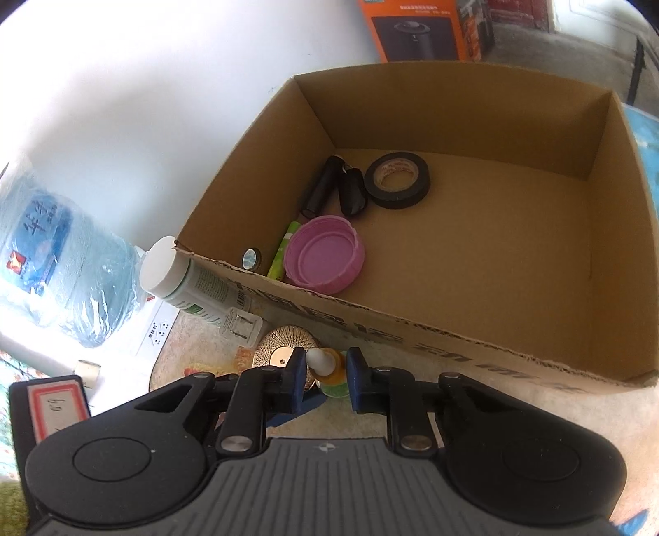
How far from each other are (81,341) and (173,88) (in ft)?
2.311

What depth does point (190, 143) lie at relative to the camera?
2.623 feet

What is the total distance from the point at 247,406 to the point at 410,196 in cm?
25.3

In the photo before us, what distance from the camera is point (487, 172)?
268 mm

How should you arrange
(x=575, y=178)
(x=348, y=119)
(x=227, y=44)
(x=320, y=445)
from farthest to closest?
(x=227, y=44), (x=348, y=119), (x=575, y=178), (x=320, y=445)

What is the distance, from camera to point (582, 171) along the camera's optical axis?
20.9cm

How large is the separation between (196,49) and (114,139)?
0.358 meters

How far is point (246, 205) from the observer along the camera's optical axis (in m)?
0.270

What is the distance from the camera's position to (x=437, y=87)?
0.221 metres

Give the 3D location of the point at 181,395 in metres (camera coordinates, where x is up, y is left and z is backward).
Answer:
(-0.032, 0.042, -0.074)

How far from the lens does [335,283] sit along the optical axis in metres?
0.262

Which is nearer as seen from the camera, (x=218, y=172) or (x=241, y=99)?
(x=218, y=172)

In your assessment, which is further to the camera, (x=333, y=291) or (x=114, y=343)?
(x=114, y=343)

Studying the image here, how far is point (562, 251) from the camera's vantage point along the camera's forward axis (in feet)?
0.691

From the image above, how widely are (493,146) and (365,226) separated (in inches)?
6.17

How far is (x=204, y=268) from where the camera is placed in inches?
9.70

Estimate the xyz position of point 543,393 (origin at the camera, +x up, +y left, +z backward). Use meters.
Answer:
(-0.085, -0.161, -0.179)

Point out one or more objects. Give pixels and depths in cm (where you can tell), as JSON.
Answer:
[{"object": "black tape roll", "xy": [398, 179], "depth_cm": 30.1}, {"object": "pink lid", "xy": [325, 255], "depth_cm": 29.2}, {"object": "box", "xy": [453, 338]}, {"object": "small round tin", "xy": [251, 259], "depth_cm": 29.1}, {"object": "green tube", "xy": [278, 263], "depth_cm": 30.3}]
